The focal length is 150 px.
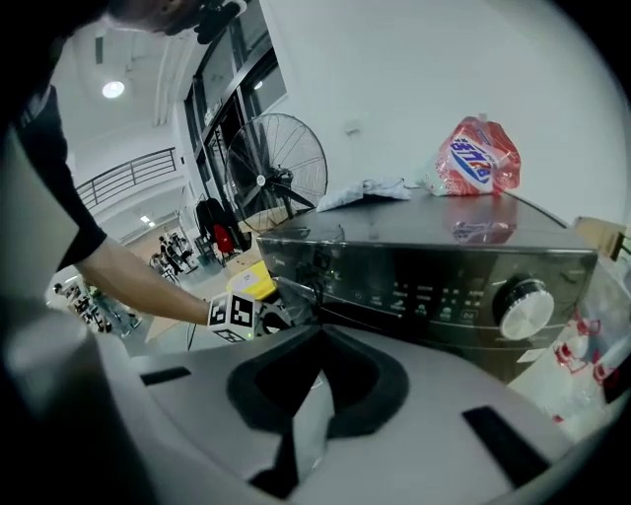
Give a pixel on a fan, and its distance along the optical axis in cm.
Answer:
[277,163], 86.9 cm

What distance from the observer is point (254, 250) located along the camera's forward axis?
1606 mm

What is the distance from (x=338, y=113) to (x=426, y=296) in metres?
1.07

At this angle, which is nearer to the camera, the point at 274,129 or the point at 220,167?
the point at 274,129

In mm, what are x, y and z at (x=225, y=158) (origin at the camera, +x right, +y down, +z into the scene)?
(-1640, -1609, 2089)

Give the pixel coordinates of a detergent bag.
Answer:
(473, 159)

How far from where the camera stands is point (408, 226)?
0.17m

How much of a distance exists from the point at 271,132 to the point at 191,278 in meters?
3.63

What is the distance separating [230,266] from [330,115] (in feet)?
5.09

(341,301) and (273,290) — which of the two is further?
(273,290)

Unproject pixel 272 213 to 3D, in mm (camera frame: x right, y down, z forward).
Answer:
(-455, -360, 1386)

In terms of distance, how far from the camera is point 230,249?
2.78 metres

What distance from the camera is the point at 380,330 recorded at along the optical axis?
0.20 metres

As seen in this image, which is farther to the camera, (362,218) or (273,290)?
(273,290)

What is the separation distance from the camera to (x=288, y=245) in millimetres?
267

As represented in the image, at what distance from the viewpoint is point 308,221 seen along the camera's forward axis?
366 millimetres

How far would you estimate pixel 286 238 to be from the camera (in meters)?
0.28

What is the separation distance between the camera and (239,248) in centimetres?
313.2

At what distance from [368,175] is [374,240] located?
0.83 metres
